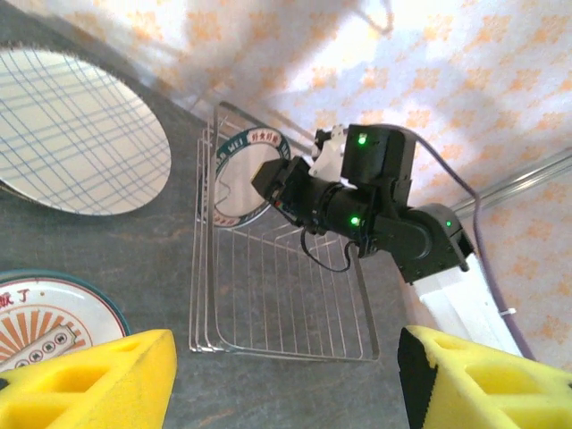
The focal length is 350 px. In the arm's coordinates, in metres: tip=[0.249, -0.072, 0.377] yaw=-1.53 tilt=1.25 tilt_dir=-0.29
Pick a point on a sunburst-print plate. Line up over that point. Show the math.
Sunburst-print plate: at (54, 315)
Spot straight below the gripper: below the picture
Error right in the picture ≈ -0.001 m
Error up in the picture ≈ 0.112 m
Picture right, in the arm's axes = (cos(yaw), sin(yaw)) = (cos(-1.53), sin(-1.53)) = (0.041, -0.999)
Picture up, in the arm's axes = (-sin(yaw), cos(yaw)) = (0.999, 0.041)
Move = error right × picture right + error up × picture up = -0.001 × (0.041, -0.999) + 0.112 × (0.999, 0.041) = (0.112, 0.006) m
Goal = tip + move = (0.249, -0.072) + (0.112, 0.006) = (0.361, -0.066) m
Length of the move = √(0.112² + 0.006²) = 0.112 m
Already lined up (within 0.02 m)? 0.112 ≥ 0.02, so no
